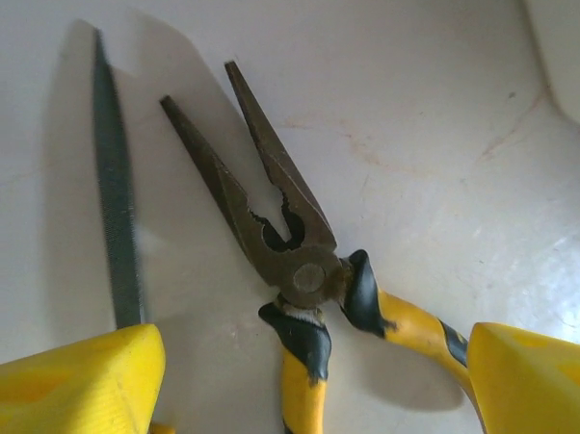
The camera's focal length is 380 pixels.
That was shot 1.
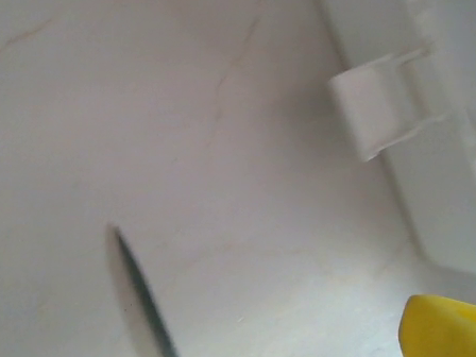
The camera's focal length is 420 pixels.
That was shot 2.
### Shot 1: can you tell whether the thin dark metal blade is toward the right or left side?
left

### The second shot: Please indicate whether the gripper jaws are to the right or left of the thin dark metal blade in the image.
right

